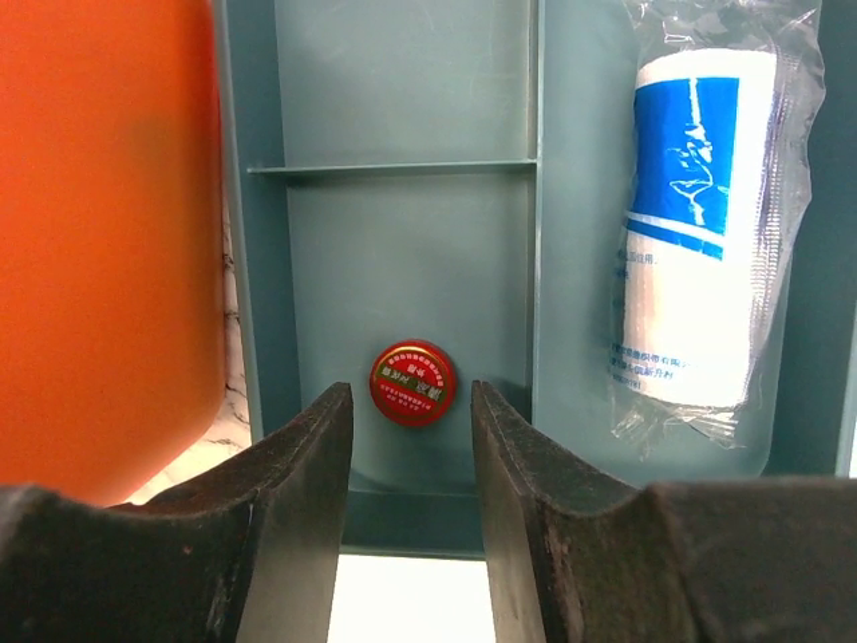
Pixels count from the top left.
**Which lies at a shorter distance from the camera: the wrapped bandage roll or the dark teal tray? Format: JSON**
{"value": "wrapped bandage roll"}

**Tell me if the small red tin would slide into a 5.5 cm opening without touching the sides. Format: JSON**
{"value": true}

